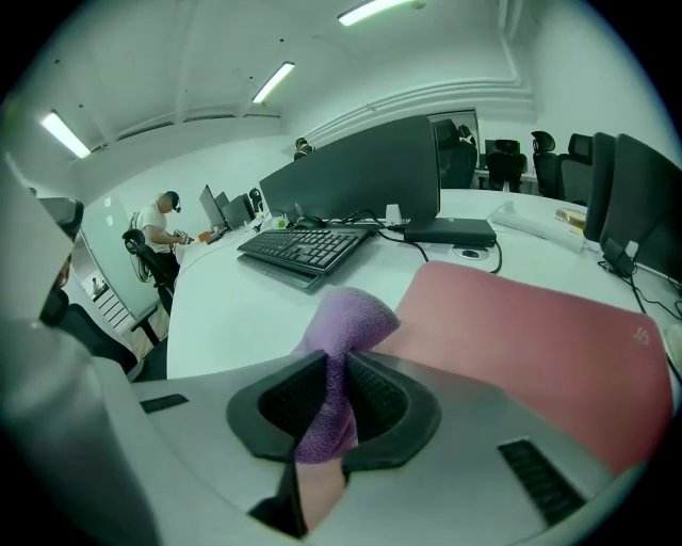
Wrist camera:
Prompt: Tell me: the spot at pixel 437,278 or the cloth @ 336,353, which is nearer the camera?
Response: the cloth @ 336,353

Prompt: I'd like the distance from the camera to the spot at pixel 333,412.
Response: about 9.3cm

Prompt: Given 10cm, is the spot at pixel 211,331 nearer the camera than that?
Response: no

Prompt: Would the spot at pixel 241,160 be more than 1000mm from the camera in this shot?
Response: yes

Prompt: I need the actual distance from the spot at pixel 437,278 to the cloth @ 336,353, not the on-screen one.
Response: about 18.1cm

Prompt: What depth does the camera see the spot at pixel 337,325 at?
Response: about 10.6cm

